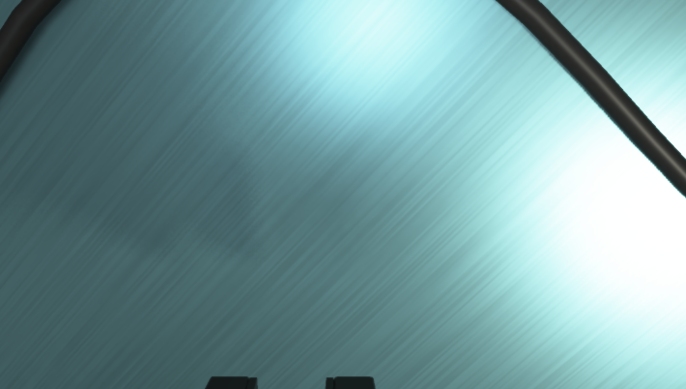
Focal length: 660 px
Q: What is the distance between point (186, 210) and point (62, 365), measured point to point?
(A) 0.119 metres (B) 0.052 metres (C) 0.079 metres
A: B
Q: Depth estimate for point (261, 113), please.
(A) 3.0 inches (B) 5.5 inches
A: B
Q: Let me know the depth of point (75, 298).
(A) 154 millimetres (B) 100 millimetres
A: A
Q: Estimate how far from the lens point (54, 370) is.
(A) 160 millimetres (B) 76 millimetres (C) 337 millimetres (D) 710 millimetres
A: A
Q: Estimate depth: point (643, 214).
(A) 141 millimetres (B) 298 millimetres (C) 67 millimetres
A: A
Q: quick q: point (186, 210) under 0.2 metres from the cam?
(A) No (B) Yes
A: B
